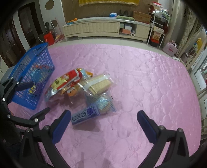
(1) If you stretched a string from the pink quilted bed at 142,80 straight to the surface at 68,141, how long would it be (millimetres)?
Solution: About 309 millimetres, straight-line.
(2) At what distance from the camera does the blue gum pack at 83,115 appear (millimetres)?
Solution: 173 millimetres.
(3) the depth at the pink quilted bed at 142,80 (millimetres)?
Solution: 261 millimetres or so.
